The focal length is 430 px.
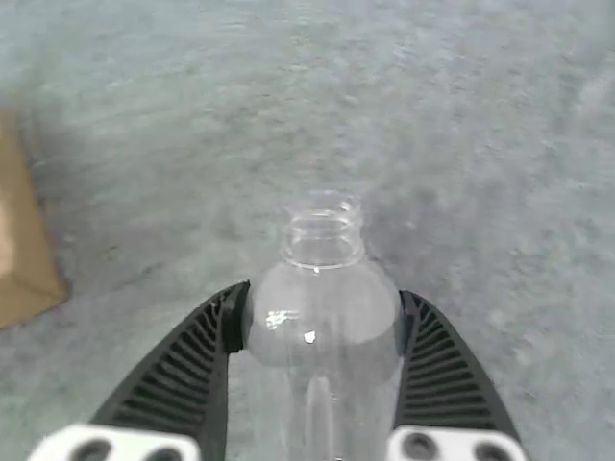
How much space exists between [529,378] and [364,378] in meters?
0.164

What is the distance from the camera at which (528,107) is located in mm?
308

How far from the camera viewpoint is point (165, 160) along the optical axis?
0.295 m

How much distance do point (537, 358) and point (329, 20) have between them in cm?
28.1

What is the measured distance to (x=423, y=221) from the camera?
10.84 inches

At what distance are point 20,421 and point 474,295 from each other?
10.37 inches

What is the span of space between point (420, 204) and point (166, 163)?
0.563 ft

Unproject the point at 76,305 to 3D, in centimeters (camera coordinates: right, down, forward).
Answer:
(-14.2, 4.4, 25.7)

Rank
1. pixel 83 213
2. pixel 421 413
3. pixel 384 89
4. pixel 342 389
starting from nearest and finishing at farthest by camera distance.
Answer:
pixel 421 413
pixel 342 389
pixel 83 213
pixel 384 89

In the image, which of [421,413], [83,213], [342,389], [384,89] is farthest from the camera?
[384,89]

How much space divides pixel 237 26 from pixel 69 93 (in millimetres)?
135

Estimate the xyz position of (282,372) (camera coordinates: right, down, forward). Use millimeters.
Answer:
(-9, 40, 122)

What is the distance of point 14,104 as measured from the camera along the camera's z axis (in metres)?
0.315

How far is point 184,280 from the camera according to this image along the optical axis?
0.263 metres

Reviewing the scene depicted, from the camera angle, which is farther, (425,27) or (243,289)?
(425,27)

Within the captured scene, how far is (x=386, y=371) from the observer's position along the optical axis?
0.121m

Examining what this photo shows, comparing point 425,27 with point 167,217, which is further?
point 425,27

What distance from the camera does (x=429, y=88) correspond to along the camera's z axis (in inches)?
12.40

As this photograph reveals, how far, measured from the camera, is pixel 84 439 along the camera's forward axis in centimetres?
7.2

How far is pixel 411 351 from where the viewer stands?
105mm

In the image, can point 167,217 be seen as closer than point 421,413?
No

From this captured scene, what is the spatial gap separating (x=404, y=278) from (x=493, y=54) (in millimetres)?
192

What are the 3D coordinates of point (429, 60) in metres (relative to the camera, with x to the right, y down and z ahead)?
(0.084, -0.128, 0.325)
